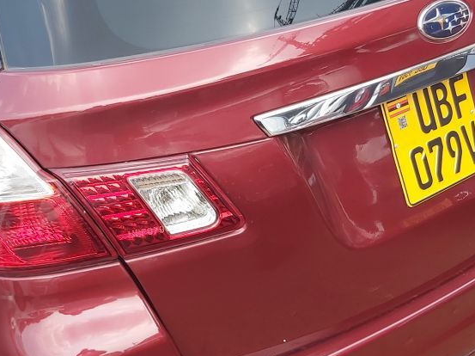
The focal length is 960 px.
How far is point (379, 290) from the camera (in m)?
1.593
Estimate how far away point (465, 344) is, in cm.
171.2
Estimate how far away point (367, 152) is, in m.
1.533
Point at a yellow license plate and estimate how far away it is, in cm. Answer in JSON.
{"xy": [435, 138], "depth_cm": 157.7}
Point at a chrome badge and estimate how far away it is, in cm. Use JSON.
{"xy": [444, 19], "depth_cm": 155.3}
